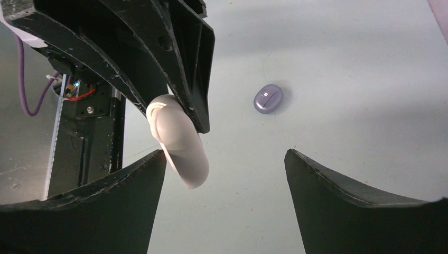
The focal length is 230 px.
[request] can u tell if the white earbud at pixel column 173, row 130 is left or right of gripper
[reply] left
